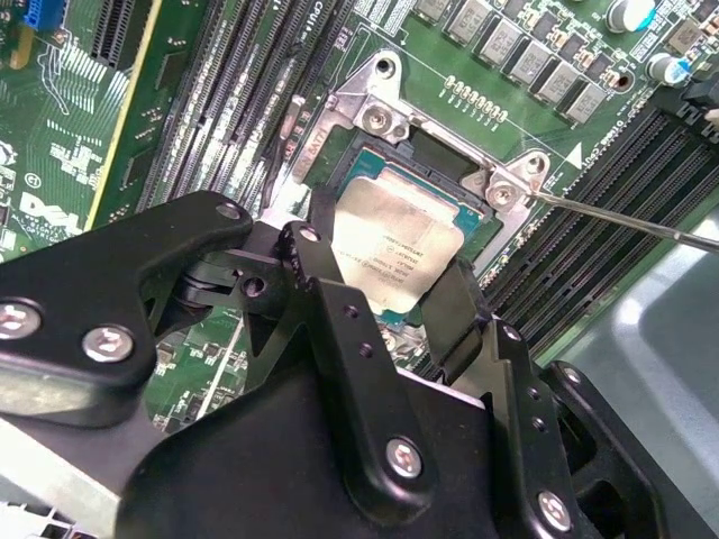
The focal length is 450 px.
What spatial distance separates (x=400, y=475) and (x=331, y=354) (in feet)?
0.08

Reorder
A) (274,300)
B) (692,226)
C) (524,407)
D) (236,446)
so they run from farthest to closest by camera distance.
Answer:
(692,226), (274,300), (524,407), (236,446)

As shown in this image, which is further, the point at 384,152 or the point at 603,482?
the point at 384,152

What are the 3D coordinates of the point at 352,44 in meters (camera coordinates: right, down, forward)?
(-0.002, -0.063, 0.125)

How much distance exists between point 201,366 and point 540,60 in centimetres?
16.8

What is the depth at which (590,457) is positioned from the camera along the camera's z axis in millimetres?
97

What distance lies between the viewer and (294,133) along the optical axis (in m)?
0.14

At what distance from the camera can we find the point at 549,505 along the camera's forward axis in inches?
2.68

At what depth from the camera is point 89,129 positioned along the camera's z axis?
0.14m

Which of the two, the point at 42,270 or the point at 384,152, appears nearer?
the point at 42,270

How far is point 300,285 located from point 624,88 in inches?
4.43

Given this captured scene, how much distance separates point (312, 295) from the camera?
0.294 feet

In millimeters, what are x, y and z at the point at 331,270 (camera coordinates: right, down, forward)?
(-6, 1, 102)

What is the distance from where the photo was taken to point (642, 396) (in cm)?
14.6

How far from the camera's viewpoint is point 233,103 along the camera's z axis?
0.433 feet

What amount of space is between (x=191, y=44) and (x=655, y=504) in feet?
0.50

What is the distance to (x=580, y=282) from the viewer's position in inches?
6.41
